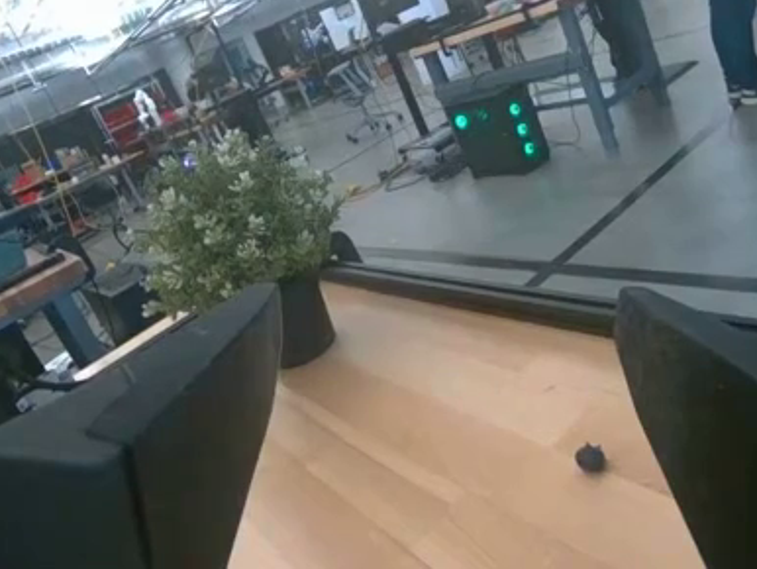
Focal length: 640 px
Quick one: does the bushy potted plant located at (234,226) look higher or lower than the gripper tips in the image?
Higher.
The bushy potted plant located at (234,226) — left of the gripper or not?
Yes.
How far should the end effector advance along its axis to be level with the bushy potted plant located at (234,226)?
About 384 millimeters.
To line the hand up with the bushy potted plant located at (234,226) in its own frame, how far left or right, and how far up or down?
143 millimeters left, 135 millimeters down.
